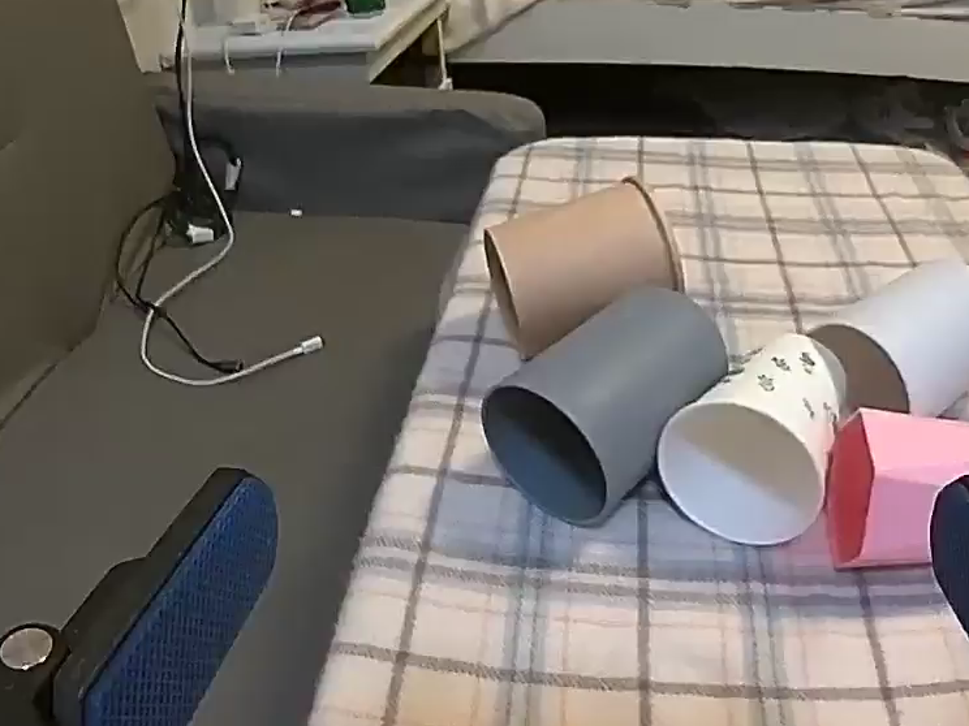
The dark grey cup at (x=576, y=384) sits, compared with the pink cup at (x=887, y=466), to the left in the photo.
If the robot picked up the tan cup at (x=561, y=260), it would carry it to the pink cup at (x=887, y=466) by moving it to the right in the frame.
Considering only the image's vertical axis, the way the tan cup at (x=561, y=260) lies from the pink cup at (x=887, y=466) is up.
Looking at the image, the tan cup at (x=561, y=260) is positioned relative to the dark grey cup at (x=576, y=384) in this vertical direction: up.
